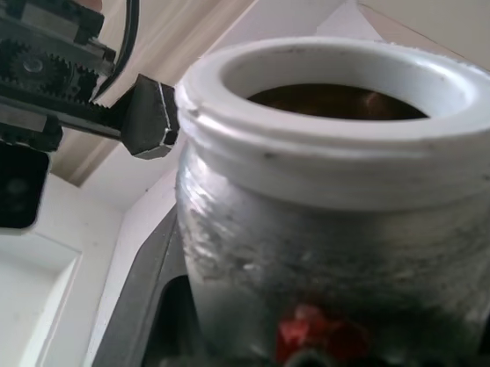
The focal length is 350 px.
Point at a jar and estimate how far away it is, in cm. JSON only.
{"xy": [364, 221], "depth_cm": 5.0}
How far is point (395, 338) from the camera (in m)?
0.054
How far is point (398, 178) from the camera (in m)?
0.048
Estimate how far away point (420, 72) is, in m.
0.061
